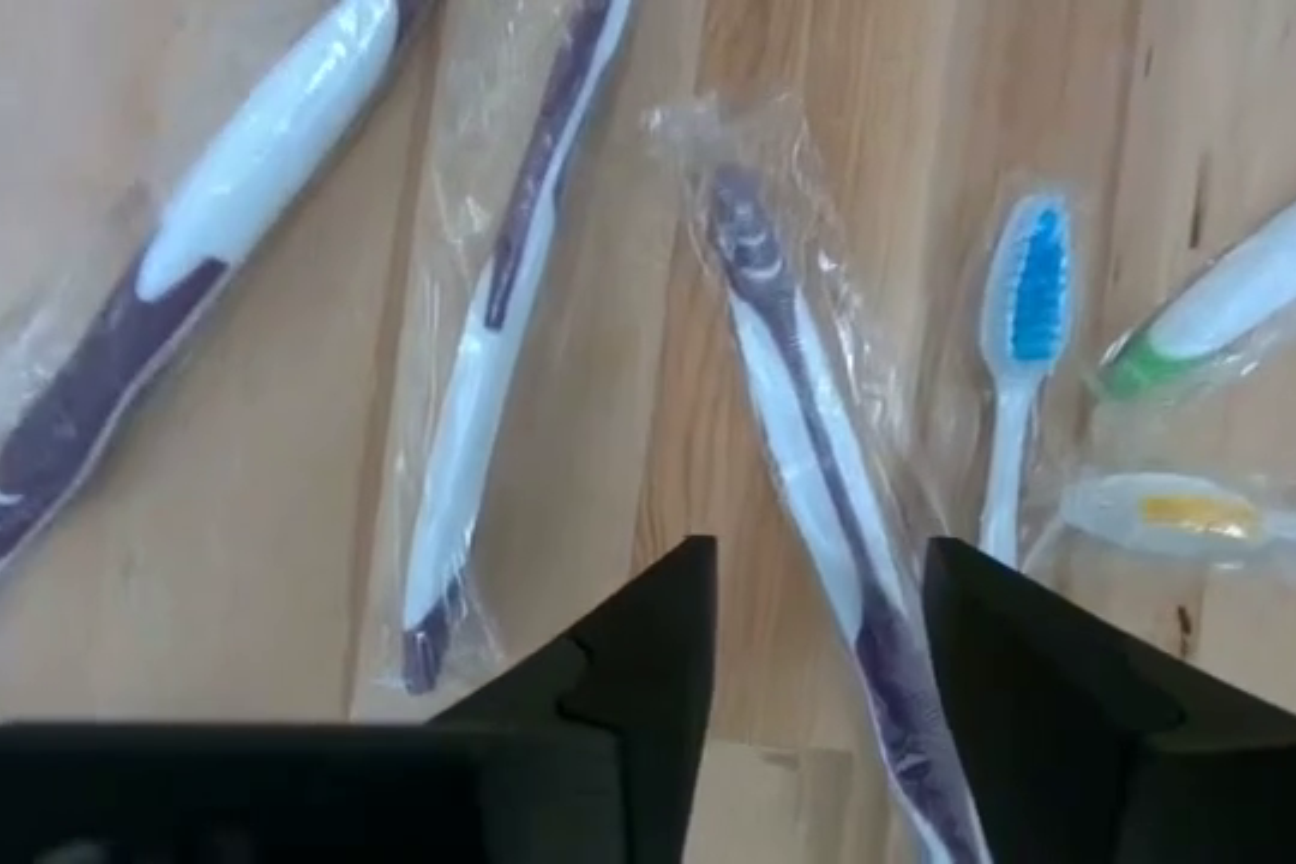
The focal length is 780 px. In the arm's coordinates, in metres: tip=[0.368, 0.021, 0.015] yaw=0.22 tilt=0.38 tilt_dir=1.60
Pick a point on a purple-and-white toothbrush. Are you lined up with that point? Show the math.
Purple-and-white toothbrush: at (807, 519)
Where the gripper would land: (795, 544)
Offset right in the picture ≈ 0.002 m
Offset up in the picture ≈ 0.005 m
Picture right, in the arm's axes = (cos(yaw), sin(yaw)) = (cos(0.22), sin(0.22)) = (0.976, 0.218)
Picture up, in the arm's axes = (-sin(yaw), cos(yaw)) = (-0.218, 0.976)
Move = offset right × picture right + offset up × picture up = 0.002 × (0.976, 0.218) + 0.005 × (-0.218, 0.976) = (0.001, 0.005) m
Target = tip + move = (0.368, 0.021) + (0.001, 0.005) = (0.369, 0.026) m
Distance to move = √(0.001² + 0.005²) = 0.005 m
Lined up (within 0.02 m)? 0.005 < 0.02, so yes
